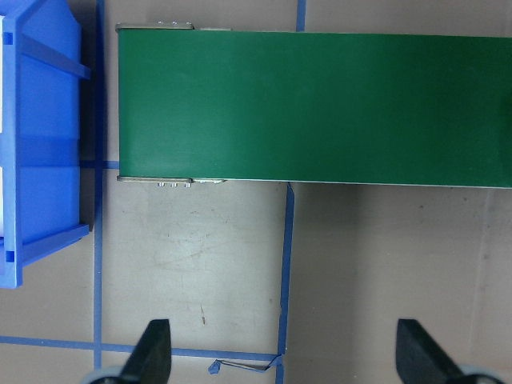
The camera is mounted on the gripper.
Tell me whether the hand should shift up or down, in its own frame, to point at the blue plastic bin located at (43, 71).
up
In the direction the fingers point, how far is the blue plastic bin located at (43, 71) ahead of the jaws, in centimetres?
22.4 centimetres
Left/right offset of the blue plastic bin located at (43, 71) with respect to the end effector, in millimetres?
left by 227 millimetres
